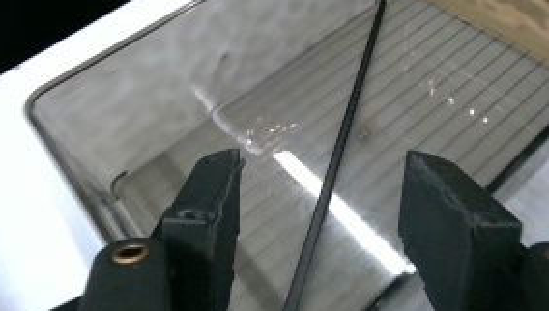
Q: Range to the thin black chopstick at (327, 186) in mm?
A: 222 millimeters
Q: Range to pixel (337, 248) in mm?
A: 204 millimeters
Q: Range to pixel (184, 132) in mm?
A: 253 millimeters
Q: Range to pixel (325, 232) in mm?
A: 210 millimeters
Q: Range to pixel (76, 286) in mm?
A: 215 millimeters
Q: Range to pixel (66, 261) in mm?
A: 224 millimeters
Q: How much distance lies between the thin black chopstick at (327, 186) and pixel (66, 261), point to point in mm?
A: 144 millimeters
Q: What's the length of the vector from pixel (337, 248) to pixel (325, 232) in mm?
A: 10 millimeters
